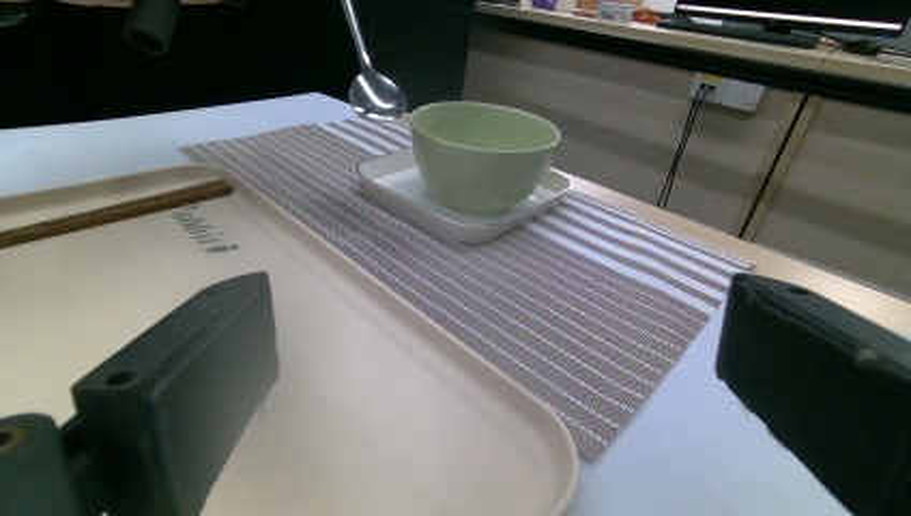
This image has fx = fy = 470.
Teleop here, how wide is the bowl near <488, 181> so I can set the jaws?
(A) 101 mm
(B) 52 mm
(C) 383 mm
(D) 197 mm
Answer: A
From the camera, how far is the beige tray near <400, 431>?
(A) 200 mm
(B) 418 mm
Answer: A
Guess how far the bowl near <488, 181> is from the lens.
(A) 340 mm
(B) 174 mm
Answer: A
